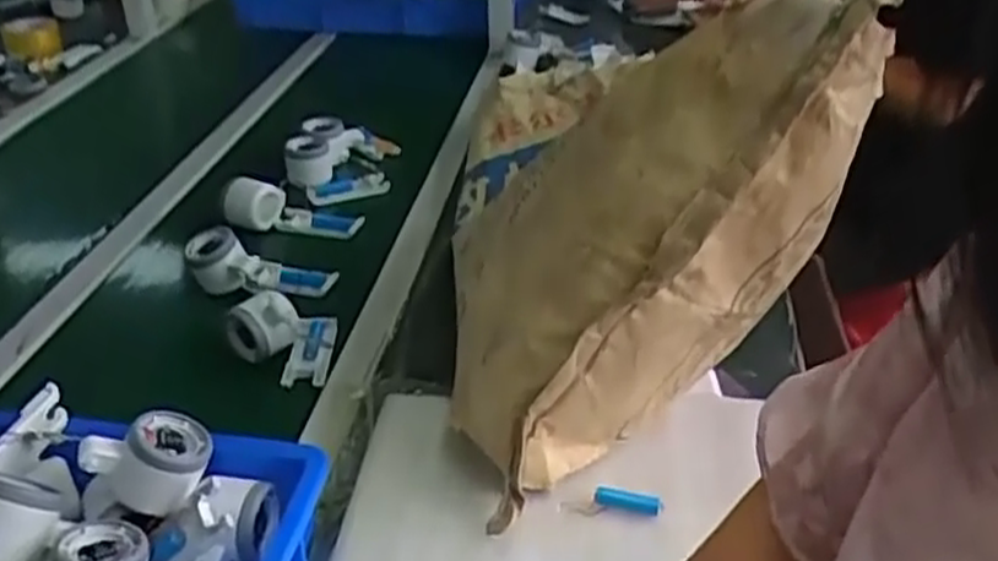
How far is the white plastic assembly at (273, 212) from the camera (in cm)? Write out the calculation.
Opposite edges: (221, 194), (354, 234)
Real size ≈ 17.0 cm
Size in the image = √((354 − 221)² + (234 − 194)²) = 139 px
Focal length ≈ 930 px
Distance = focal length × real size ÷ size in the image = 930 × 17.0 ÷ 139 = 113.7 cm
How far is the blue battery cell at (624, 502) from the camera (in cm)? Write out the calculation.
Opposite edges: (594, 494), (662, 507)
Real size ≈ 5.4 cm
Size in the image = √((662 − 594)² + (507 − 494)²) = 69 px
Distance = focal length × real size ÷ size in the image = 930 × 5.4 ÷ 69 = 72.8 cm
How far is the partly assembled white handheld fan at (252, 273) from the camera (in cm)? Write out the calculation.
Opposite edges: (188, 241), (322, 297)
Real size ≈ 15.6 cm
Size in the image = √((322 − 188)² + (297 − 241)²) = 145 px
Distance = focal length × real size ÷ size in the image = 930 × 15.6 ÷ 145 = 100.1 cm
